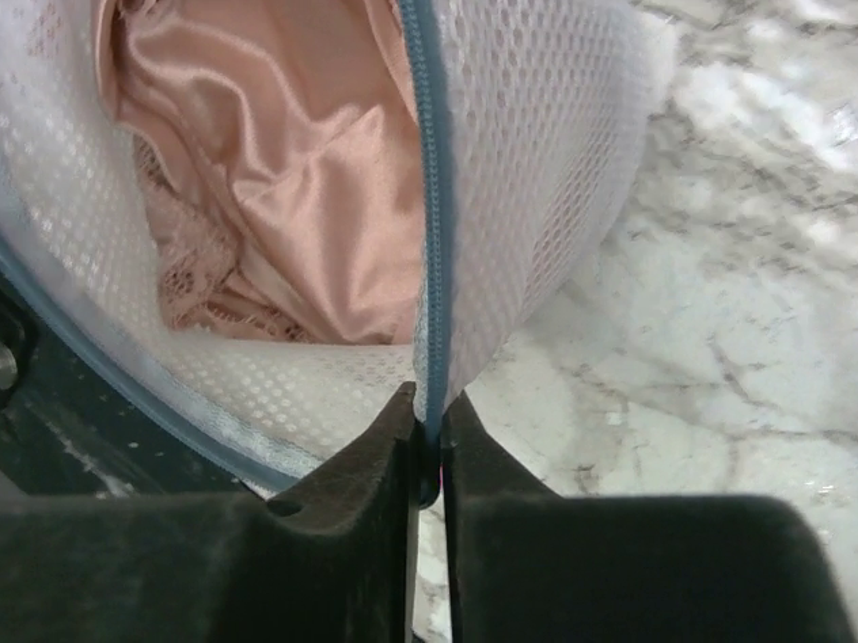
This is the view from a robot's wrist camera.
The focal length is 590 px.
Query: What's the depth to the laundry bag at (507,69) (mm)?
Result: about 97 mm
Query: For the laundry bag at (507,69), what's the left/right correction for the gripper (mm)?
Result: right: 15 mm
